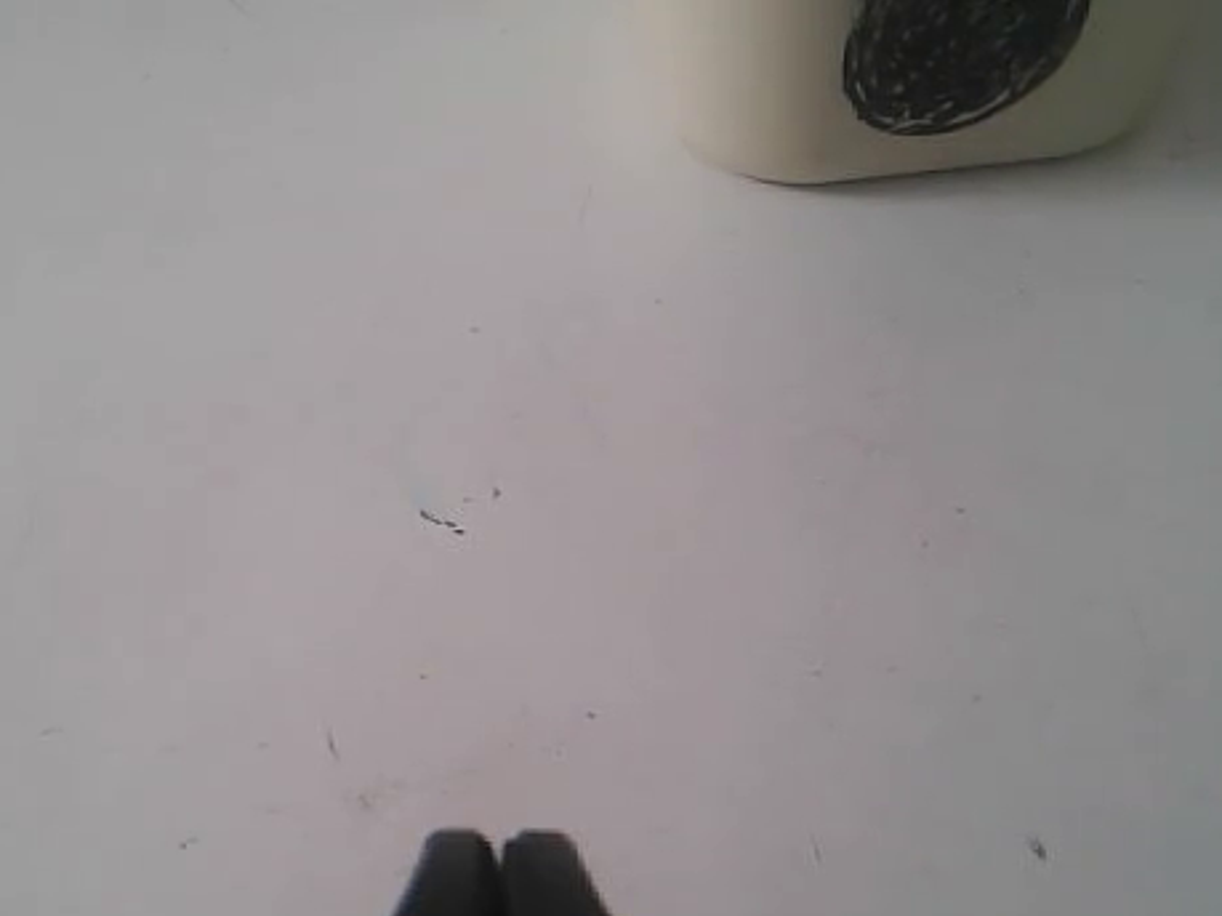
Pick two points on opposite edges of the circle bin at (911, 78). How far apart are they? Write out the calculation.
Real span ≈ 16.3 cm
Opposite edges: (674, 90), (1159, 90)
Span in the image = 1159 - 674 = 485 px
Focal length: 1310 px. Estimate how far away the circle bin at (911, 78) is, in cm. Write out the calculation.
Distance = focal length * real span / span in the image = 1310 * 16.3 / 485 = 44.0 cm
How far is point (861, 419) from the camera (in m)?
0.37
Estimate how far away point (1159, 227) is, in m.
0.42
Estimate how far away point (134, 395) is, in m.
0.40
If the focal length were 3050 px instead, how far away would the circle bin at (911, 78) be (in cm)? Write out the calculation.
Distance = focal length * real span / span in the image = 3050 * 16.3 / 485 = 102.5 cm
